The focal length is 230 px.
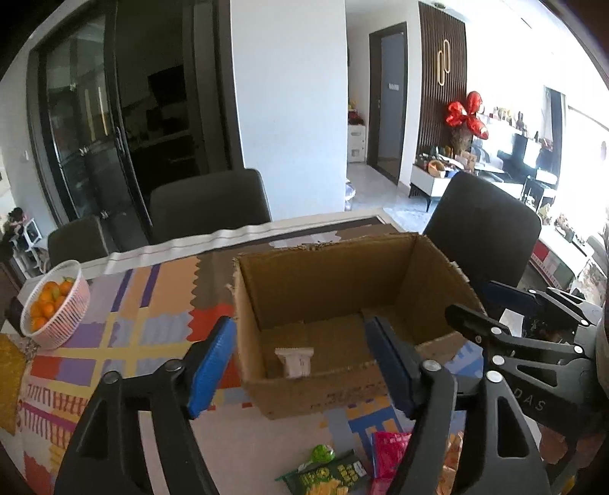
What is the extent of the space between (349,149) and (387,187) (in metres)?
1.030

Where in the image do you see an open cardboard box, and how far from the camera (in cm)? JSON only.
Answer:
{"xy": [343, 274], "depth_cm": 29.1}

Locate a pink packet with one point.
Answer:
(388, 452)

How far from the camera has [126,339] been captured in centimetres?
32.0

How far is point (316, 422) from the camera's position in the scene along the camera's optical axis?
0.236 m

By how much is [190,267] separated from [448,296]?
0.478m

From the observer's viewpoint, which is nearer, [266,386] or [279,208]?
[266,386]

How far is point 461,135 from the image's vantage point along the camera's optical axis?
180.9cm

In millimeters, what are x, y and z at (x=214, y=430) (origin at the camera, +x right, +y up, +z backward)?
(-110, -218, -223)

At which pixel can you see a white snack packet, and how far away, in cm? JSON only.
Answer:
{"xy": [295, 361], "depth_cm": 26.7}

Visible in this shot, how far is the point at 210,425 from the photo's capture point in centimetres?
22.8

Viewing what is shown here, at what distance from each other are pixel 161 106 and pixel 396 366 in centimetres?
201.1

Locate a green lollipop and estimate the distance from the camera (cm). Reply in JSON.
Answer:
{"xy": [322, 452], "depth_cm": 19.0}

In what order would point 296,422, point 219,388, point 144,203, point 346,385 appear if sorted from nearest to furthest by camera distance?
point 346,385
point 296,422
point 219,388
point 144,203

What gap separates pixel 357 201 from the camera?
2305mm

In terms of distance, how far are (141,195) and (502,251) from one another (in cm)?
183.4

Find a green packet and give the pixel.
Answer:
(323, 476)

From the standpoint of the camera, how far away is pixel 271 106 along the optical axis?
100.6 cm

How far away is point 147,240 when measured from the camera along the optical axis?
4.771 ft

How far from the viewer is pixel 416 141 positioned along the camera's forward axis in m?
1.987

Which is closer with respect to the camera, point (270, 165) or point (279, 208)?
point (270, 165)

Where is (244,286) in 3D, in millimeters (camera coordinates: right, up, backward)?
(-64, -31, -254)
